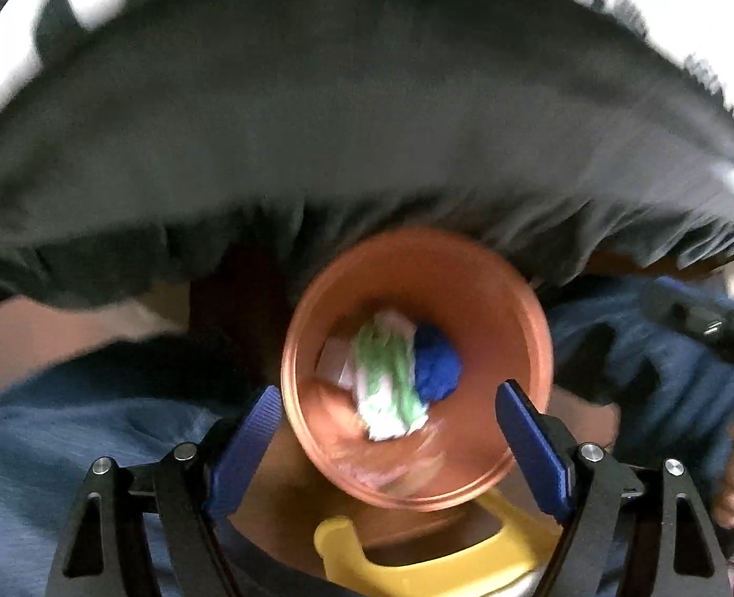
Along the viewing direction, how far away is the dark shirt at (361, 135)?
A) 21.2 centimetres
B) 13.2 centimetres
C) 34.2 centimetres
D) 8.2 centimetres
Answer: B) 13.2 centimetres
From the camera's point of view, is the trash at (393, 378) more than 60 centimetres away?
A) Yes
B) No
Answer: B) No
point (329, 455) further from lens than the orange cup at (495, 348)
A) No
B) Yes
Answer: A) No
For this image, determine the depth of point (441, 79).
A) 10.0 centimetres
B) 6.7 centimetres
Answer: A) 10.0 centimetres
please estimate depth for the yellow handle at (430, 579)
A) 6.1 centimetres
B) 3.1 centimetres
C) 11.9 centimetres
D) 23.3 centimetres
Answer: D) 23.3 centimetres
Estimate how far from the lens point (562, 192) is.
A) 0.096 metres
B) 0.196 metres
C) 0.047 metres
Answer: B) 0.196 metres
